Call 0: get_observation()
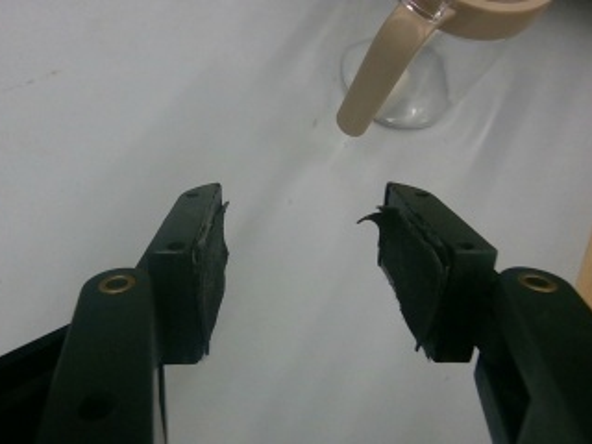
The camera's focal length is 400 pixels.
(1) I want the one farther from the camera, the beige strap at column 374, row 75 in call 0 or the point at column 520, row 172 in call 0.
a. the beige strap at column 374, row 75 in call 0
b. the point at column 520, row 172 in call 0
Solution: b. the point at column 520, row 172 in call 0
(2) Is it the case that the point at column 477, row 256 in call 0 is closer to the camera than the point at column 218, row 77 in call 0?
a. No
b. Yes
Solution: b. Yes
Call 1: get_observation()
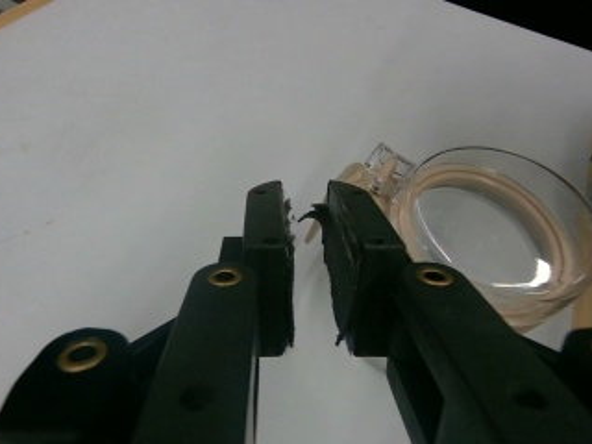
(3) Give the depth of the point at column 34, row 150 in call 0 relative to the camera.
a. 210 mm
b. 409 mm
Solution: a. 210 mm
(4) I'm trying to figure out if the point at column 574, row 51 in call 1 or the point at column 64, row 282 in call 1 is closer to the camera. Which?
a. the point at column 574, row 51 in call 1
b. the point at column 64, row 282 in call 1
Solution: b. the point at column 64, row 282 in call 1
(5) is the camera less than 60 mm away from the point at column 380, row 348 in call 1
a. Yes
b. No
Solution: b. No
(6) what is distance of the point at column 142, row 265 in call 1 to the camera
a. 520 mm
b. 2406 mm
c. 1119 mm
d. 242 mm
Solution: d. 242 mm
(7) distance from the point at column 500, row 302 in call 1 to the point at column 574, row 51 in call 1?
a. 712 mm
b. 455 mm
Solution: b. 455 mm
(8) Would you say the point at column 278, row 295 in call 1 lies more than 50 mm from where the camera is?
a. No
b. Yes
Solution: b. Yes
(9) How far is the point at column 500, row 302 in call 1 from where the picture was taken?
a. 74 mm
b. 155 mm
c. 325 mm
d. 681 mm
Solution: b. 155 mm
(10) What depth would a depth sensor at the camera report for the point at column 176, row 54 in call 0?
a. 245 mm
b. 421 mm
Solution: a. 245 mm
